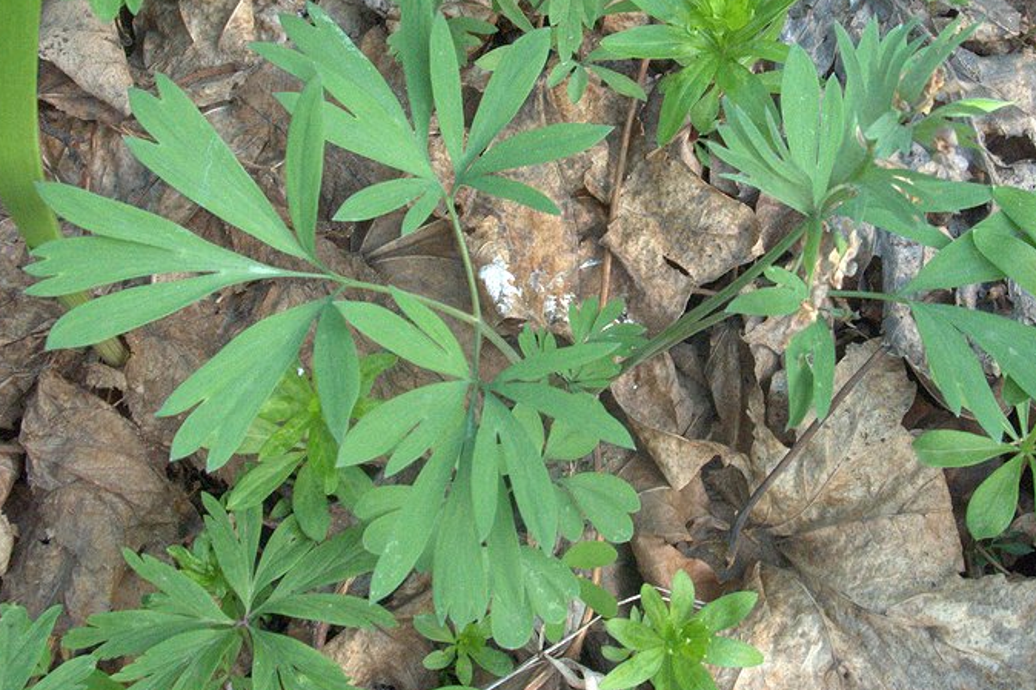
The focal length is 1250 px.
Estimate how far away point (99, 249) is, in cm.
16.5
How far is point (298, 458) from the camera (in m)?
0.200
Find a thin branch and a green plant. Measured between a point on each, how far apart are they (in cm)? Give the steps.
Thin branch: at (795, 452), depth ≈ 21.7 cm
Green plant: at (417, 421), depth ≈ 17.0 cm
Offset across the image ≈ 6.0 cm
Depth offset = 21.7 - 17.0 = 4.7 cm
Total distance = √(offset across the image² + depth offset²) = √(6.0² + 4.7²) = 7.6 cm
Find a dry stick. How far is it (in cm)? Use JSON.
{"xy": [621, 177], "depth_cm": 23.6}
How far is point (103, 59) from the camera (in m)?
0.241
